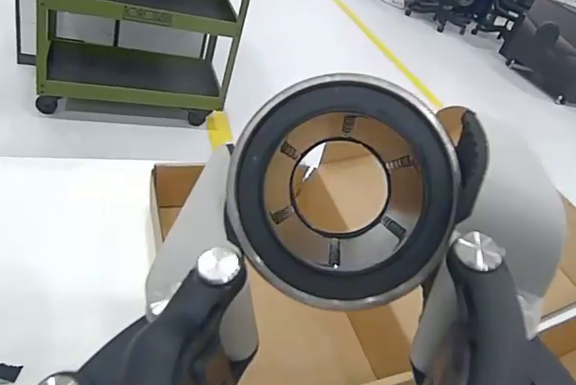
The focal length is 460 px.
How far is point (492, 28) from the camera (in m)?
3.935
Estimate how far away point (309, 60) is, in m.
2.435
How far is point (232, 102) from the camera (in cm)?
188.7
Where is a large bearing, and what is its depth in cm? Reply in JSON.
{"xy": [345, 257], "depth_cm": 10.9}
